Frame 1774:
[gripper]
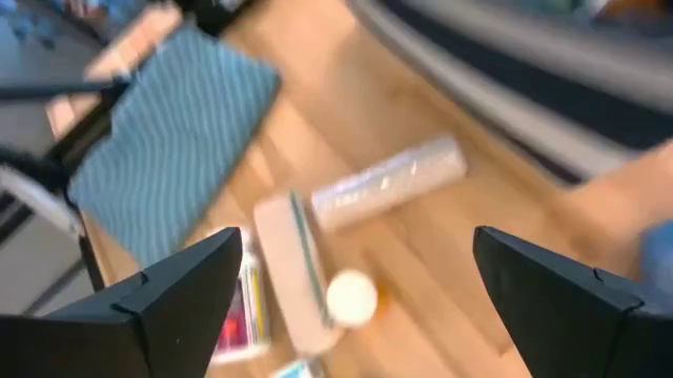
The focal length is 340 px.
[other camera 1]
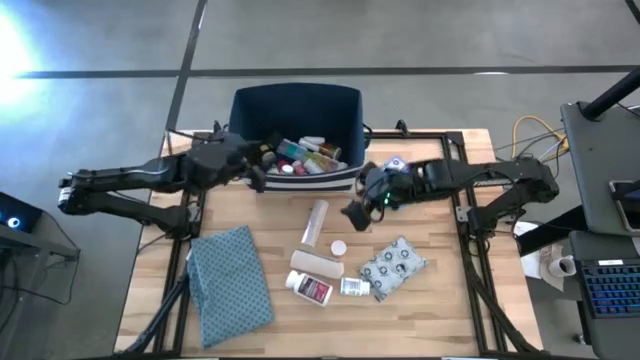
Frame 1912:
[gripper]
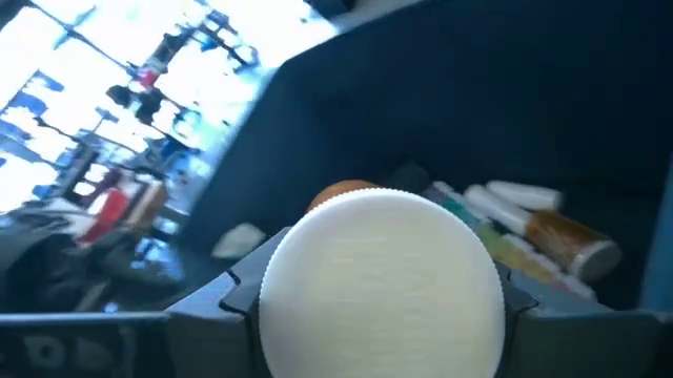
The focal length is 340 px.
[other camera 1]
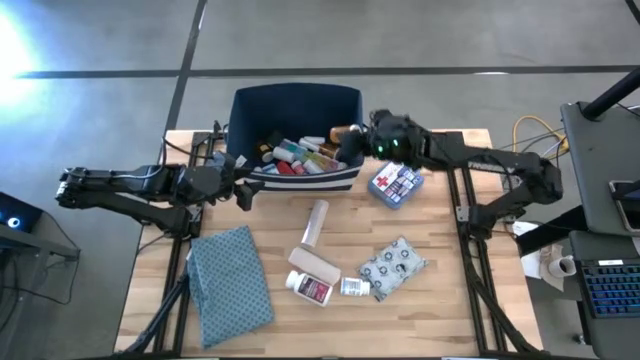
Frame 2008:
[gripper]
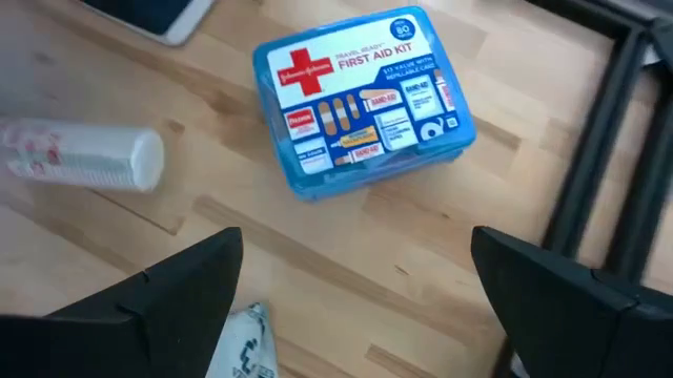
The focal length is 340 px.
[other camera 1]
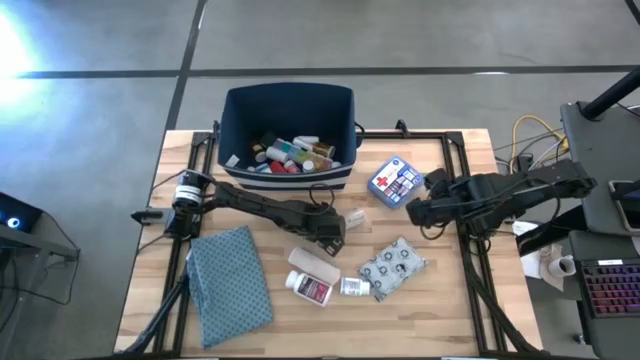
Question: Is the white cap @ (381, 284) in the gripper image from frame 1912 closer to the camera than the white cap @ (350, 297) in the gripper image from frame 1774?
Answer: yes

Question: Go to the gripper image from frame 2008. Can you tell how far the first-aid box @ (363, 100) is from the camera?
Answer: 26.8 cm

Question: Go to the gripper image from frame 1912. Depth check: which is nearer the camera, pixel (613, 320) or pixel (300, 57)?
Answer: pixel (613, 320)

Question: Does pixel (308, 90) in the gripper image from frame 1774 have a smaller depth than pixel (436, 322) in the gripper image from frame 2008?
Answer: no

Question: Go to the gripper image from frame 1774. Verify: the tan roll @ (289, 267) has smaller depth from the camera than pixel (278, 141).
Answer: yes

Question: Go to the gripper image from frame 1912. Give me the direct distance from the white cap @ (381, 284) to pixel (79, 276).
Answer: 33.7 cm

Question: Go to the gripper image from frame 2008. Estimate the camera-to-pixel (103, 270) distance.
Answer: 27.7 cm

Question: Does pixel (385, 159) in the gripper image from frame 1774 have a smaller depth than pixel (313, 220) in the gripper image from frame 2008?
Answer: no

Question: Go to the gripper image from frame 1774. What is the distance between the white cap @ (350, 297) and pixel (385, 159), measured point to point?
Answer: 16.2 cm

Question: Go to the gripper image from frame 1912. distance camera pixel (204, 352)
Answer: 3.9 cm

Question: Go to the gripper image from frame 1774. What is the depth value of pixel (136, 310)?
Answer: 5.8 cm

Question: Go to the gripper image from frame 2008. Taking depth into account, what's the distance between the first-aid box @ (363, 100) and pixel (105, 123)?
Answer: 23.0 cm

